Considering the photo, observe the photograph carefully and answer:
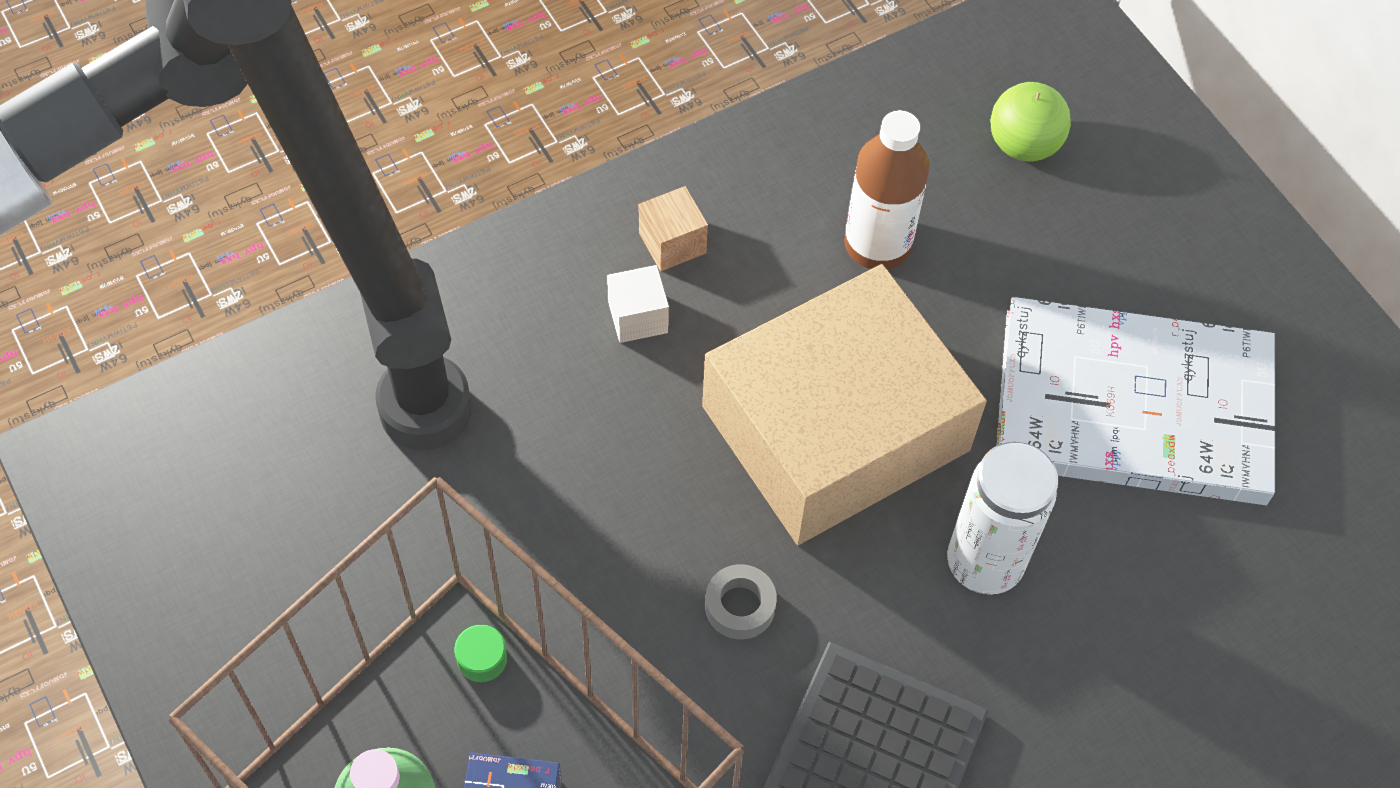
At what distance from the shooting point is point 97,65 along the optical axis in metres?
1.167

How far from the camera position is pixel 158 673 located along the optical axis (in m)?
1.412

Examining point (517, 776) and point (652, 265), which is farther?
point (652, 265)

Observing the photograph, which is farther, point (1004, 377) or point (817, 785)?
point (1004, 377)

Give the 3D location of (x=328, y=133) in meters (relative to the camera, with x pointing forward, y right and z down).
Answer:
(1.158, -0.230, -0.161)

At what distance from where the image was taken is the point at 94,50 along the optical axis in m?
2.881

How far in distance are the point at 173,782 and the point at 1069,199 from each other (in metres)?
0.888

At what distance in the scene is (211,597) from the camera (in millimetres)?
1442

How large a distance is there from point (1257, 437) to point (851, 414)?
0.342 m

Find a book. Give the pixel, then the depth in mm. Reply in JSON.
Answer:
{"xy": [1141, 399], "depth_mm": 1523}

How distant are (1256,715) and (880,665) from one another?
288mm

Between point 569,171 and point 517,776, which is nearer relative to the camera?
point 517,776

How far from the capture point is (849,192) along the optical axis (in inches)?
64.63

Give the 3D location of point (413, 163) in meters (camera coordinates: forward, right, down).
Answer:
(2.793, -0.428, -0.344)

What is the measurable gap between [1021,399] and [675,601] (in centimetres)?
32.9

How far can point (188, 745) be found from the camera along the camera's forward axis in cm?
125.8

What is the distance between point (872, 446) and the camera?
1.422 m

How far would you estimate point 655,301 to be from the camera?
1533 mm
